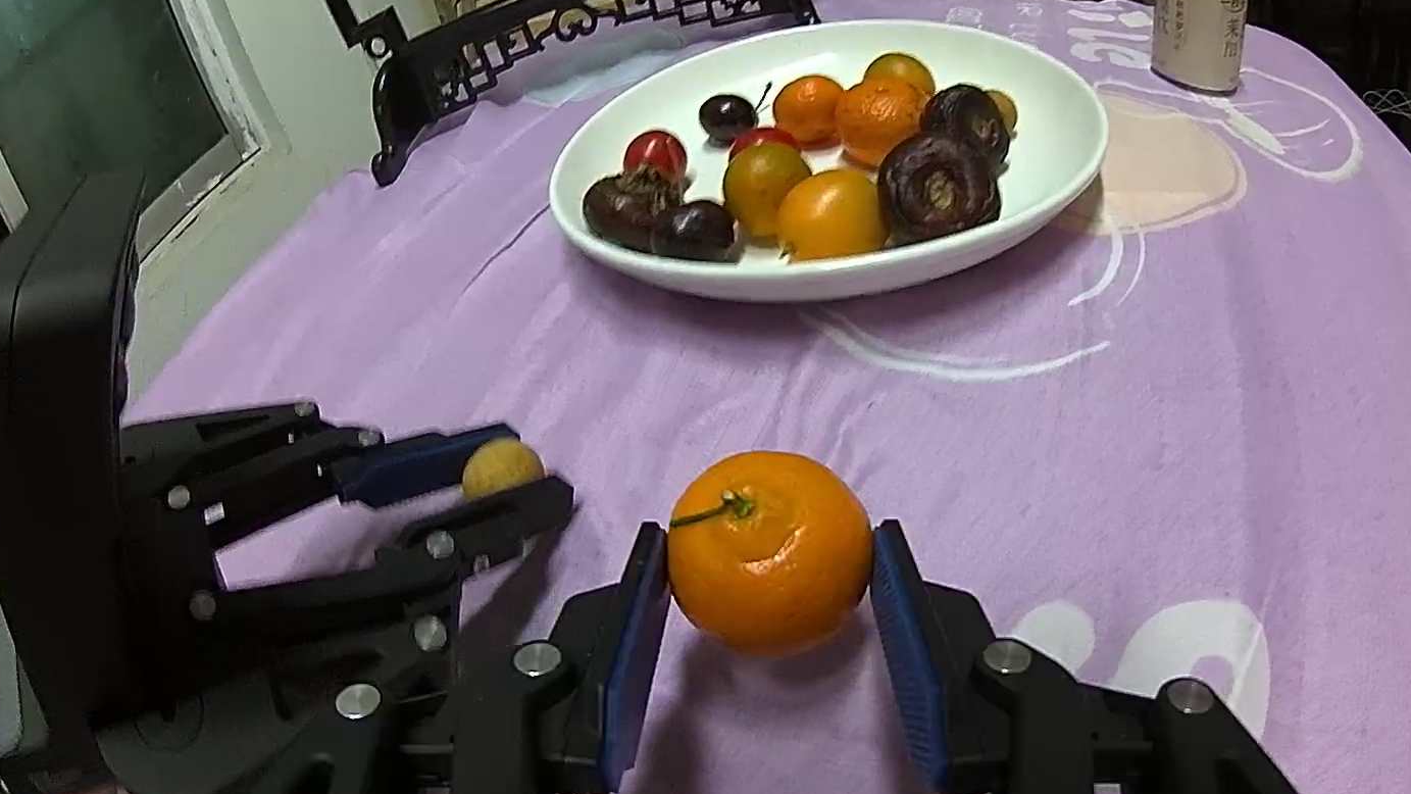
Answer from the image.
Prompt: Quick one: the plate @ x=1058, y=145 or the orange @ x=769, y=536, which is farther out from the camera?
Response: the plate

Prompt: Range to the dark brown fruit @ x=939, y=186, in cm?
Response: roughly 18.9 cm

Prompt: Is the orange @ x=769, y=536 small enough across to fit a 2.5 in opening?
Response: yep

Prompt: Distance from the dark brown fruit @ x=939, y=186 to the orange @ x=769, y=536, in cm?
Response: roughly 13.3 cm

